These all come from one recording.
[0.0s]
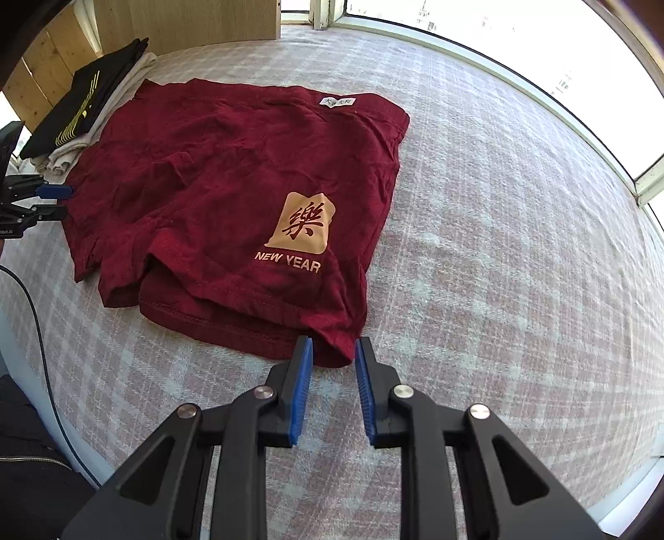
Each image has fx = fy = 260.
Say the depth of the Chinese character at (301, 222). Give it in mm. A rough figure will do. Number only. 148
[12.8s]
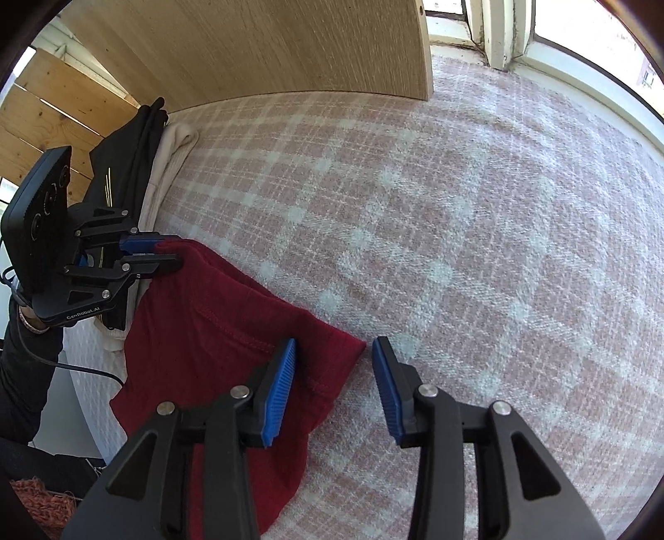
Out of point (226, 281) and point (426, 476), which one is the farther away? point (226, 281)
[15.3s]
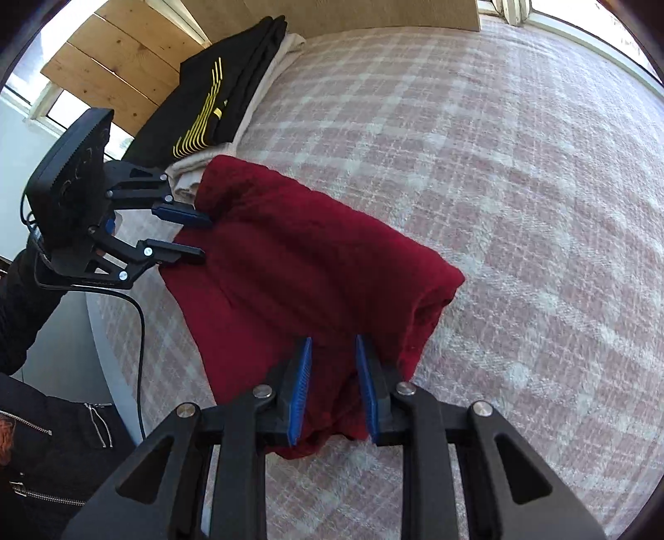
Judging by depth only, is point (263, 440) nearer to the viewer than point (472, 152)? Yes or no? yes
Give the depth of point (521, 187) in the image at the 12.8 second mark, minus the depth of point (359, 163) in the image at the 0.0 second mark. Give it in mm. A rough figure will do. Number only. -49
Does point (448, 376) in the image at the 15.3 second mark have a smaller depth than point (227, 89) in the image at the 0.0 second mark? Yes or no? yes
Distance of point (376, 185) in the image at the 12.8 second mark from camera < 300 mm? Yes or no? yes
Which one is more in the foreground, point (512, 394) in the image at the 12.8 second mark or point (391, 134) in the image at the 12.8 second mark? point (512, 394) in the image at the 12.8 second mark
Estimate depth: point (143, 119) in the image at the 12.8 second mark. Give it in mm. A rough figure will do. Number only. 175
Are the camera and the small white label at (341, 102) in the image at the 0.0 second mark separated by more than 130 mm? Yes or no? yes
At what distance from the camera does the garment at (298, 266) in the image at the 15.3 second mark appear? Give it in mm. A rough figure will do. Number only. 142
